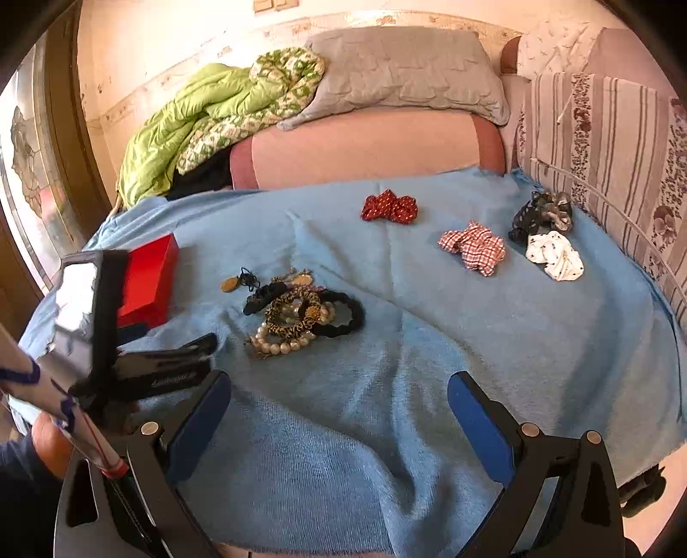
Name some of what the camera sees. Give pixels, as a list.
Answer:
- pearl strand [284,347]
- black hair tie [343,317]

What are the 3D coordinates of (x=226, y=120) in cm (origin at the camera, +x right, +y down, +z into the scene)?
(-33.2, -52.1, 60.3)

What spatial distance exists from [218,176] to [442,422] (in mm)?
858

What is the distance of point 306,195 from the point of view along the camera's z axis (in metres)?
0.557

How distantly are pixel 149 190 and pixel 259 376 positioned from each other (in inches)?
32.47

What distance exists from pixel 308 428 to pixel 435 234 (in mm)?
313

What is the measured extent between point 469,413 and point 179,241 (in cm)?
56.9

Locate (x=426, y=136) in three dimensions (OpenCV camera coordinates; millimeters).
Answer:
(230, -422, 577)

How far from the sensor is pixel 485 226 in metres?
0.361

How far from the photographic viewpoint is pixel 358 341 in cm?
22.7

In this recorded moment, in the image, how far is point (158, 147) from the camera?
1.972 ft

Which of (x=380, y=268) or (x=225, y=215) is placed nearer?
(x=380, y=268)

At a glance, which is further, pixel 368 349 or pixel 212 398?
pixel 368 349

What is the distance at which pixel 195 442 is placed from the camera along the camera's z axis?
0.224ft

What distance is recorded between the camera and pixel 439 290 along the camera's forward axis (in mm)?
269

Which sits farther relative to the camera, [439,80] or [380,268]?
[439,80]

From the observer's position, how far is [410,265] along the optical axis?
311 millimetres

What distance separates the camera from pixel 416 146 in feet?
1.933
